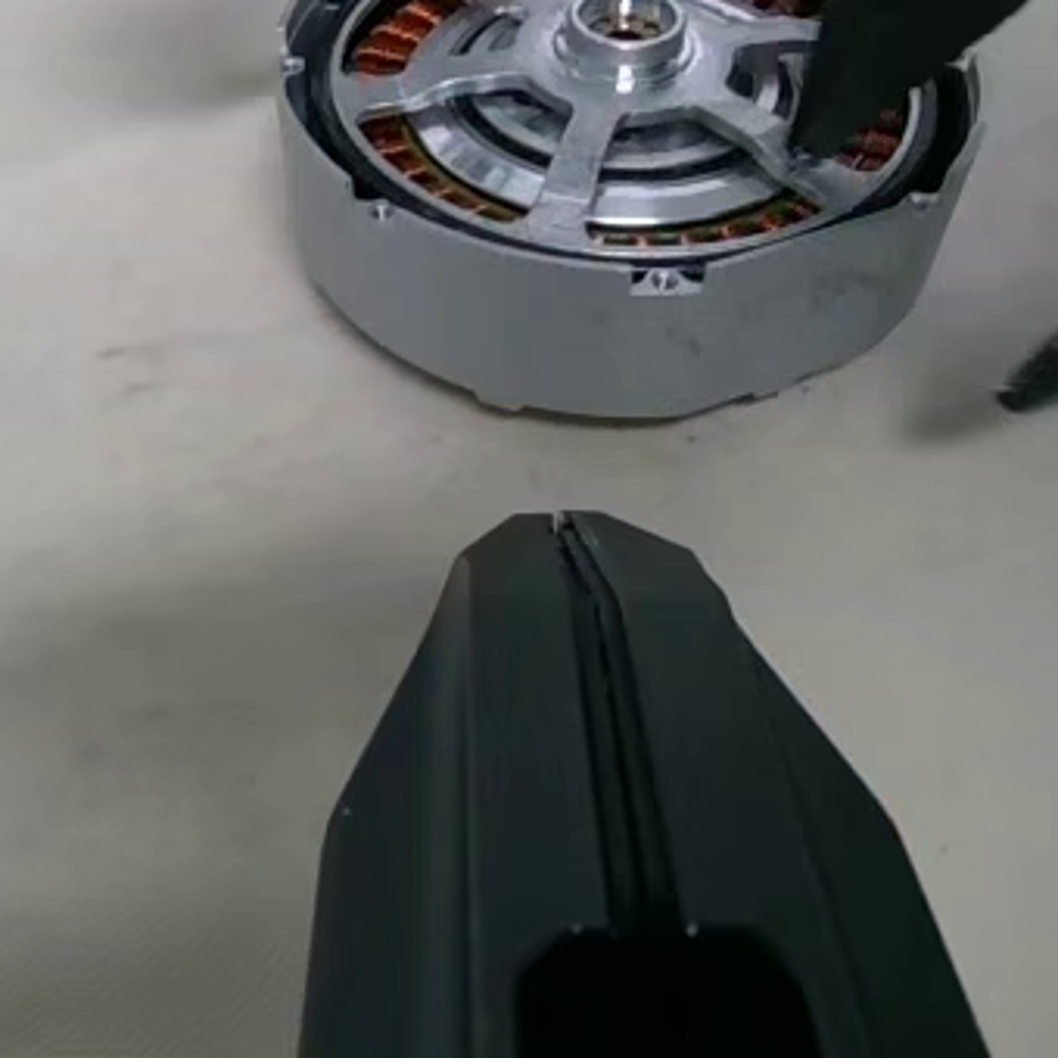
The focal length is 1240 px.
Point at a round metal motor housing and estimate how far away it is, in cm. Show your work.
Location: (555, 197)
Edges: (284, 154), (975, 154)
Size in pixels = 975 - 284 = 691 px
Actual size ≈ 8.7 cm
Depth = focal length * actual size / size in pixels = 1240 * 8.7 / 691 = 15.6 cm
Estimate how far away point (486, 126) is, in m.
0.165
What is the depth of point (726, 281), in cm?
13.8
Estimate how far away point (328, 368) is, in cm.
16.5
